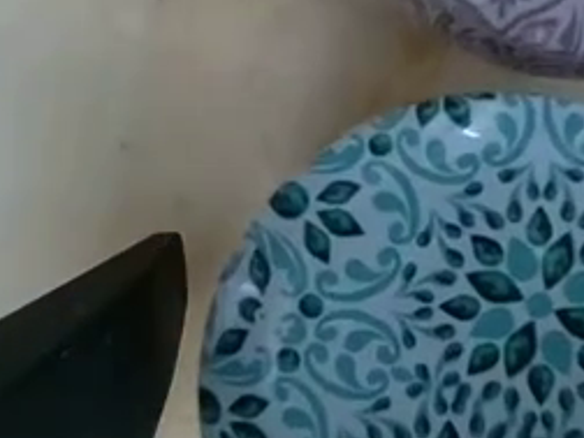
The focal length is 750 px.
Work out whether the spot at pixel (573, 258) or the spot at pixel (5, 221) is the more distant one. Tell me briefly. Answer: The spot at pixel (5, 221), I'd say.
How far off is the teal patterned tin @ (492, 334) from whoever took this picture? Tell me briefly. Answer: Looks like 7.3 centimetres.
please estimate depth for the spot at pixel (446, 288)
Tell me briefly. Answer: Close to 7.3 centimetres.
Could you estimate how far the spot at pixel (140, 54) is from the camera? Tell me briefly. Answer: 11.4 centimetres or so.
